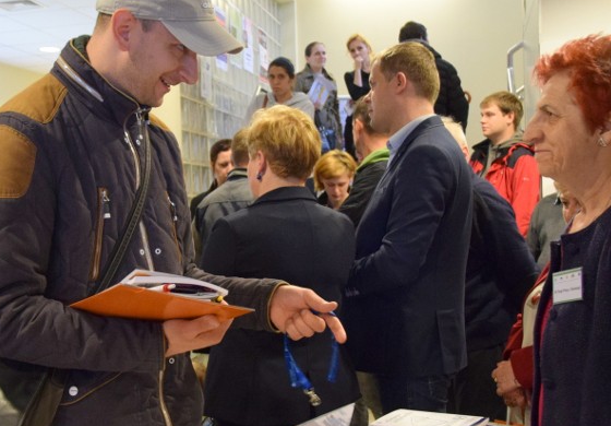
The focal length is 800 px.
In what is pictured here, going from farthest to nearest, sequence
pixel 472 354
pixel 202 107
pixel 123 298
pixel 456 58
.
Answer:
pixel 456 58 > pixel 202 107 > pixel 472 354 > pixel 123 298

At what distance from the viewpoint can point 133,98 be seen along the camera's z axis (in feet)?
5.10

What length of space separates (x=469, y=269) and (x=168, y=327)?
1.96m

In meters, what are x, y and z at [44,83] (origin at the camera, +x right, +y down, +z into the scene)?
(-0.49, -0.24, 1.50)

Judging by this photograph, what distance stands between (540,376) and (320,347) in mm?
949

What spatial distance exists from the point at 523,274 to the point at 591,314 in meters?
1.71

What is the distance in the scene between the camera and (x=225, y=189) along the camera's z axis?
392 cm

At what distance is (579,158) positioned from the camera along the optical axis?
1.54m

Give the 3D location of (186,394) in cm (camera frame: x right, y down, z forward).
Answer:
(-24, 36, 158)

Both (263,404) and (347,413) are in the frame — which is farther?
(263,404)

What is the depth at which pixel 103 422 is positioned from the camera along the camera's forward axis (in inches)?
55.9

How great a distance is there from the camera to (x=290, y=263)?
2.46 meters

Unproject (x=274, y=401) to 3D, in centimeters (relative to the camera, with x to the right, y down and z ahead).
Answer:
(-9, 56, 237)

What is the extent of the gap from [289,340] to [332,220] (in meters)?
0.43

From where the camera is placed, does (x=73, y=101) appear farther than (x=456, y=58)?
No

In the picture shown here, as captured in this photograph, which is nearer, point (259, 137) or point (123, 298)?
point (123, 298)

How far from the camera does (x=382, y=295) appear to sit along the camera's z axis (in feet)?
8.96

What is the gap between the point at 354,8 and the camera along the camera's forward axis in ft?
31.0

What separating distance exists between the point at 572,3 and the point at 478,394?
338 cm

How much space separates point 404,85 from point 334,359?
39.9 inches

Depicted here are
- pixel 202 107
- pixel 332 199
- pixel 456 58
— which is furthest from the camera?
pixel 456 58

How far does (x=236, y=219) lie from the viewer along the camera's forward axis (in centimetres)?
247

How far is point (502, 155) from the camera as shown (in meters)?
5.06
